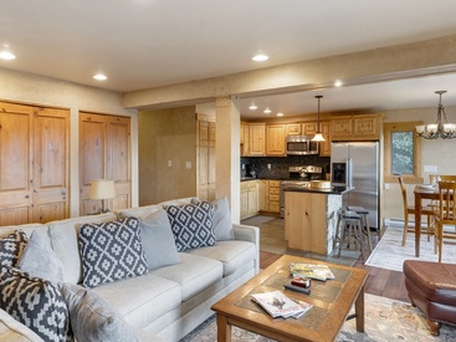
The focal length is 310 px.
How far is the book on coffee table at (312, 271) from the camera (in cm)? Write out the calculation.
Edge pixels: (289, 270), (333, 273)
Real size ≈ 33.4 cm
Size in the image = √((333 - 289)² + (273 - 270)²) = 44 px
Distance = focal length × real size / size in the image = 310 × 33.4 / 44 = 235.3 cm
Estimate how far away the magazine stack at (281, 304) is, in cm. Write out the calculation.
Edge pixels: (252, 294), (302, 316)
Real size ≈ 32.6 cm
Size in the image = √((302 - 252)² + (316 - 294)²) = 55 px
Distance = focal length × real size / size in the image = 310 × 32.6 / 55 = 183.7 cm
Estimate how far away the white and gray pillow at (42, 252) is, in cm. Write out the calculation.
Edge pixels: (42, 227), (42, 279)
Real size ≈ 27.9 cm
Size in the image = 279 - 227 = 52 px
Distance = focal length × real size / size in the image = 310 × 27.9 / 52 = 166.3 cm
